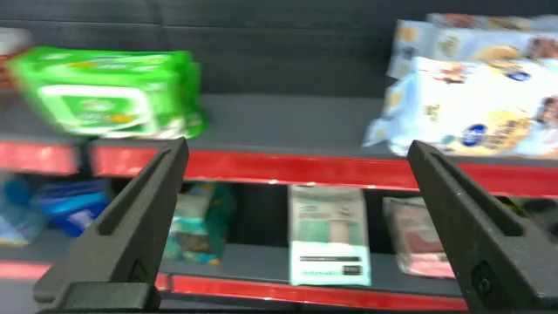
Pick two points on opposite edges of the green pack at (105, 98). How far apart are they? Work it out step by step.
Real size ≈ 10.9 cm
Opposite edges: (105, 136), (107, 50)
Size in the image = √((107 - 105)² + (136 - 50)²) = 86 px
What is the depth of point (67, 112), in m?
0.354
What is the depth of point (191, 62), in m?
0.342
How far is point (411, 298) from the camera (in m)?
0.631
